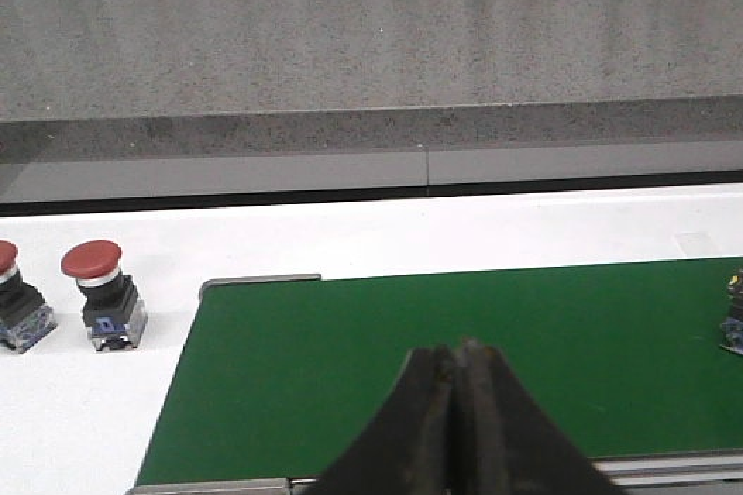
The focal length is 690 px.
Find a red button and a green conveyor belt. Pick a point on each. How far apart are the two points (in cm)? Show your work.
Red button: pixel (92, 258), depth ~ 47.3 cm
Green conveyor belt: pixel (289, 364), depth ~ 39.8 cm
Gap in the image plane ~ 16.2 cm
Depth gap = 47.3 - 39.8 = 7.5 cm
Straight-line distance = sqrt(gap in the image plane**2 + depth gap**2) = sqrt(16.2**2 + 7.5**2) = 17.9 cm
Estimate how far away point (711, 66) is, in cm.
65.0
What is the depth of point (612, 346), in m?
0.403
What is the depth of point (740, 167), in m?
0.658
